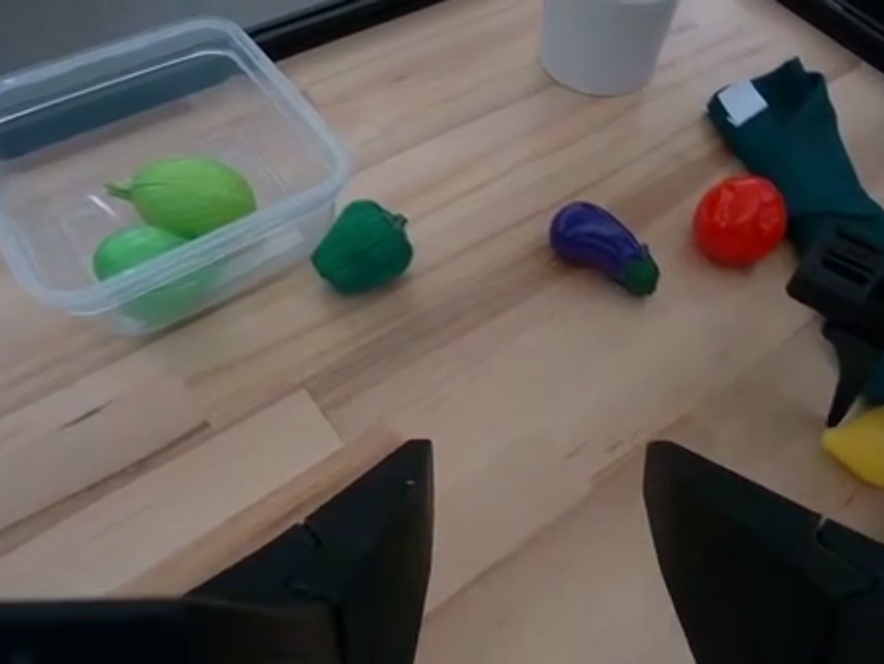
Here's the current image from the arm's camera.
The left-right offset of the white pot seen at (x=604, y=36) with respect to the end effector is 75 mm to the right.
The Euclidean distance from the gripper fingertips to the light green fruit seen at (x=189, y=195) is 319 mm.
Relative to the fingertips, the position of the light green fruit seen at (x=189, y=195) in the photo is higher.
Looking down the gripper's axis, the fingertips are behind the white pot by 412 mm.
